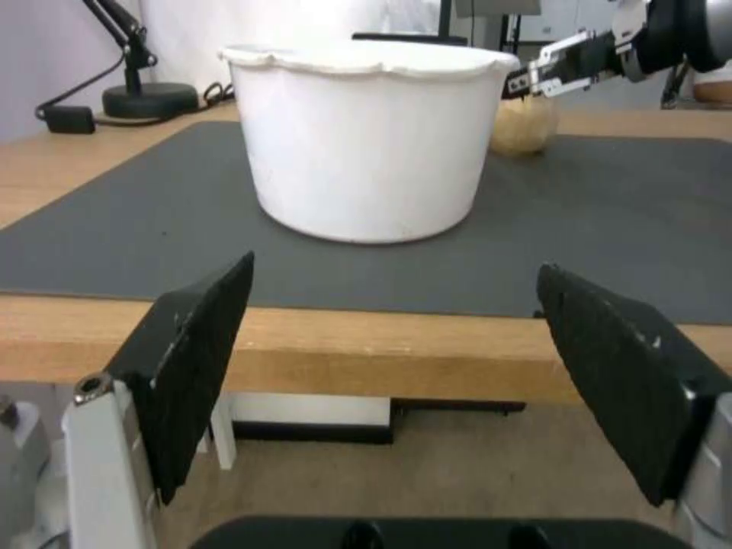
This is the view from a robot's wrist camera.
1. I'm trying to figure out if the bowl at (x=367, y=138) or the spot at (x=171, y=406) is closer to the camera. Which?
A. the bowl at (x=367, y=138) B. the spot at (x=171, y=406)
B.
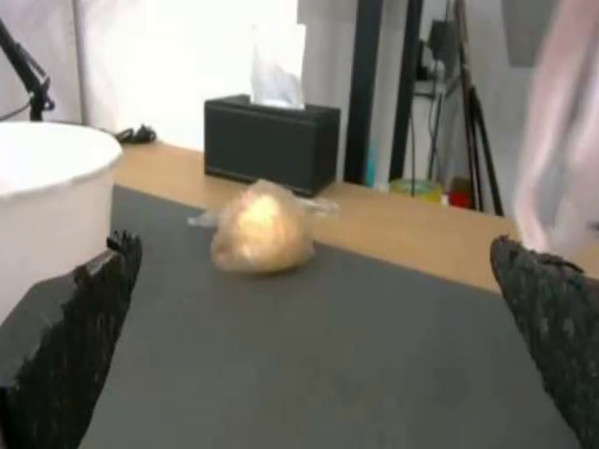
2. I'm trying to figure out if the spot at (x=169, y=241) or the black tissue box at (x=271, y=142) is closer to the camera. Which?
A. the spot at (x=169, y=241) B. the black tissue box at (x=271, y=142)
A.
